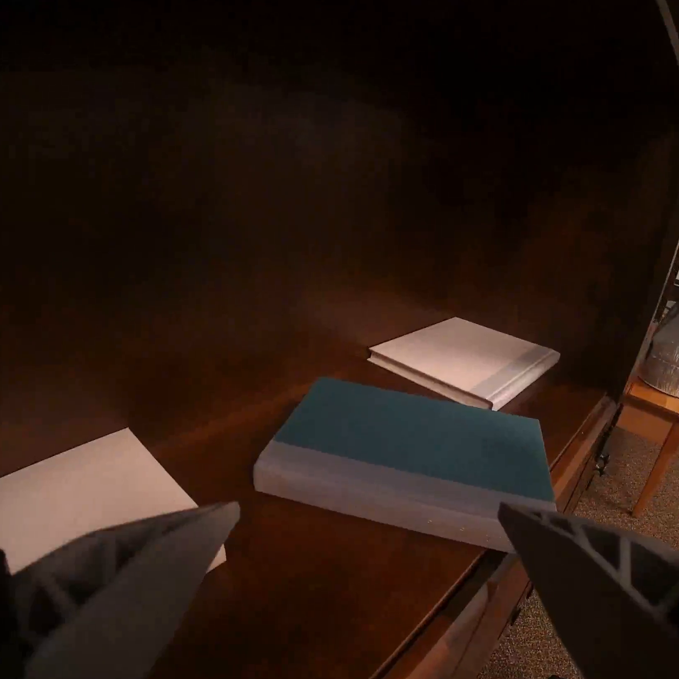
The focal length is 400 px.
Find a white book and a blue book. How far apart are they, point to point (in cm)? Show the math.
White book: at (465, 361), depth ~ 55.7 cm
Blue book: at (425, 465), depth ~ 33.8 cm
Difference across the image ~ 13.9 cm
Depth difference = 55.7 - 33.8 = 21.9 cm
Total distance = sqrt(difference across the image**2 + depth difference**2) = sqrt(13.9**2 + 21.9**2) = 25.9 cm
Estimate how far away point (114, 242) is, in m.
0.278
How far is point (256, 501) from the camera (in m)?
0.326
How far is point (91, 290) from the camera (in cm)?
28.0
